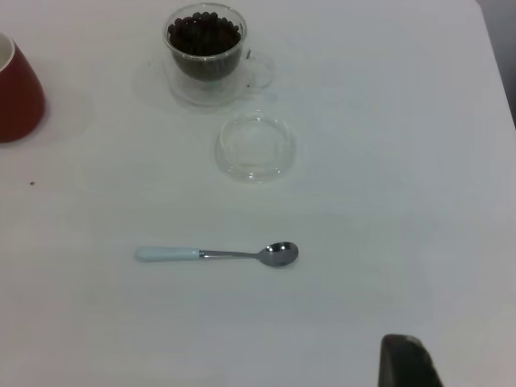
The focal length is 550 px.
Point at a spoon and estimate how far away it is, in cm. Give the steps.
Location: (282, 253)
Endpoints: (138, 259), (298, 253)
Span in the image = √((298 - 138)² + (259 - 253)²) = 160 px
True span ≈ 15.0 cm
Depth = focal length × true span / span in the image = 550 × 15.0 / 160 = 51.6 cm
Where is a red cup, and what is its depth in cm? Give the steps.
Location: (7, 93)
Endpoints: (9, 36), (9, 141)
Span in the image = 141 - 36 = 105 px
True span ≈ 10.5 cm
Depth = focal length × true span / span in the image = 550 × 10.5 / 105 = 55.0 cm
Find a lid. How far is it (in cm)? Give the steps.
Location: (254, 150)
Endpoints: (219, 136), (293, 158)
Span in the image = √((293 - 219)² + (158 - 136)²) = 77 px
True span ≈ 8.4 cm
Depth = focal length × true span / span in the image = 550 × 8.4 / 77 = 60.0 cm
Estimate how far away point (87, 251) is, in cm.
52.1
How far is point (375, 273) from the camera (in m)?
0.513
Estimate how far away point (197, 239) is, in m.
0.529
